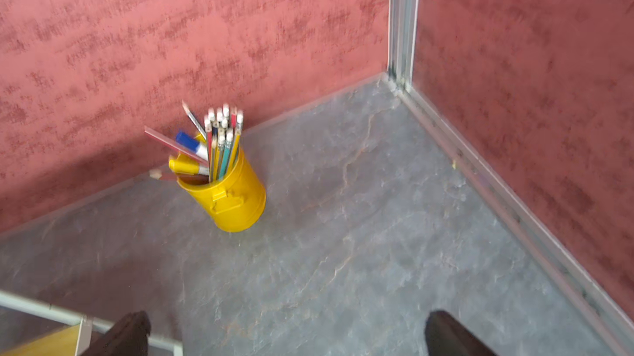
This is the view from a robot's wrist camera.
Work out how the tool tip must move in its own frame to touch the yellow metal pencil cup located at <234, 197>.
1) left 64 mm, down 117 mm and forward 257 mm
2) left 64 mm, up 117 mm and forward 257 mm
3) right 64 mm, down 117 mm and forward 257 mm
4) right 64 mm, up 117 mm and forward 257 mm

1

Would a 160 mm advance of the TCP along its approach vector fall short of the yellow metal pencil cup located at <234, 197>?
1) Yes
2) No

1

